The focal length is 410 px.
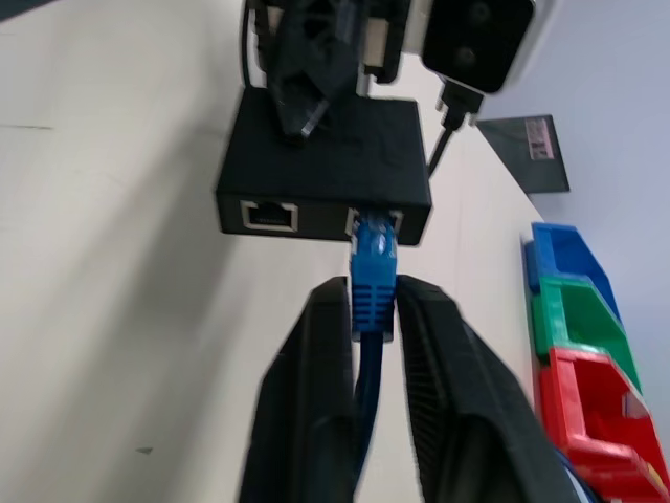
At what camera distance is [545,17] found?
5.53 inches

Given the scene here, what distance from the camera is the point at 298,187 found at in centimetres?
11.7

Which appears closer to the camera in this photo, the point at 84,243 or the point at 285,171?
the point at 285,171

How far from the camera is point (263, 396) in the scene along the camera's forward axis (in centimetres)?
6.8

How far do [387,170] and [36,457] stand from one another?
162 millimetres

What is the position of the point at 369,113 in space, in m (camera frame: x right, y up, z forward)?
(0.013, 0.045, 0.135)

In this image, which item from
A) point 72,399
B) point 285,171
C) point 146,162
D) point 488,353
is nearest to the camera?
point 488,353

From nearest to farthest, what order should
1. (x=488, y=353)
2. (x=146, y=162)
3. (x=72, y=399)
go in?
(x=488, y=353) → (x=72, y=399) → (x=146, y=162)

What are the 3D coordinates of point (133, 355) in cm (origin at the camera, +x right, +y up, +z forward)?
(-8.9, -4.7, 18.5)

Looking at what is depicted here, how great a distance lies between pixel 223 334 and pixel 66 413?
77 millimetres

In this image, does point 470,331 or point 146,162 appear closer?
point 470,331

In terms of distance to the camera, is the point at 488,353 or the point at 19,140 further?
the point at 19,140

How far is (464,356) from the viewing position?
6.6cm

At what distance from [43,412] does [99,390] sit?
2.1 cm

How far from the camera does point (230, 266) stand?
23.9cm

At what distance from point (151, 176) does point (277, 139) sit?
132 mm

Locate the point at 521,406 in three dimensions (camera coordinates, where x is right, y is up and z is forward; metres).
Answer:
(0.030, -0.024, 0.063)

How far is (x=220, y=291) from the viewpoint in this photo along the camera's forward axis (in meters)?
0.228

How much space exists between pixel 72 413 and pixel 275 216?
121 mm

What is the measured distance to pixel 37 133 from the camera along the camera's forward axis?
19.4 cm

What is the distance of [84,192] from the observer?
198 mm

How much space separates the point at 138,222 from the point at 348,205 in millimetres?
140

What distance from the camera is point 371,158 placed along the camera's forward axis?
125mm
